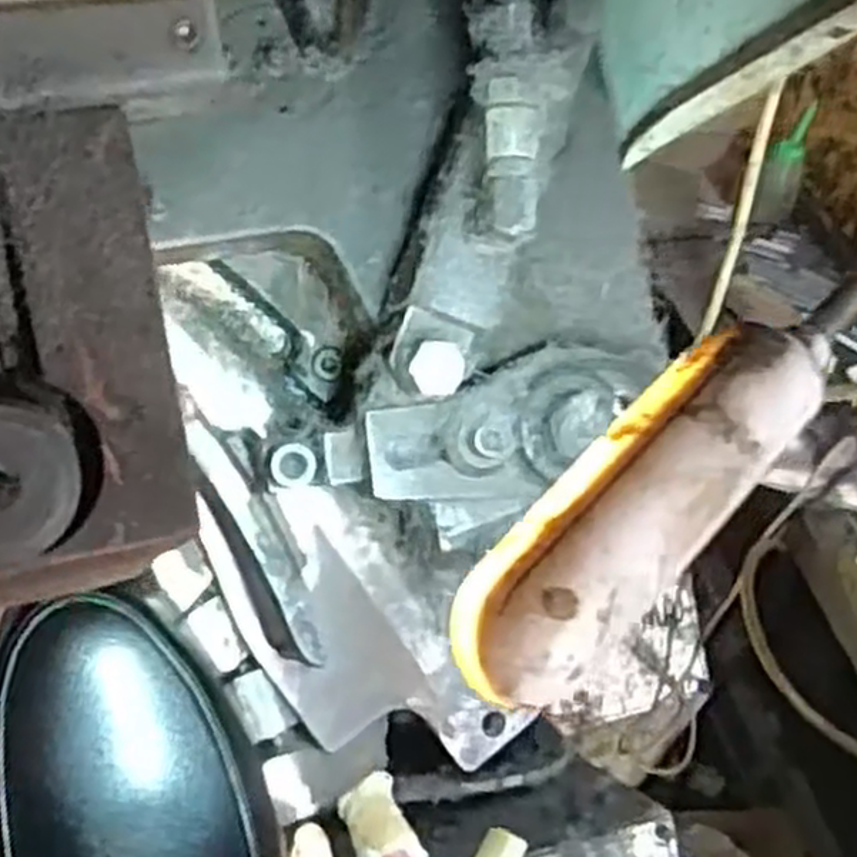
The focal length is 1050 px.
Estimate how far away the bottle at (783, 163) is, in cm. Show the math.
Opposite edges: (807, 106), (779, 225)
True span ~ 13.9 cm
Span in pixels = sqrt((807 - 779)**2 + (225 - 106)**2) = 122 px
Distance = focal length * true span / span in pixels = 1050 * 13.9 / 122 = 119.6 cm
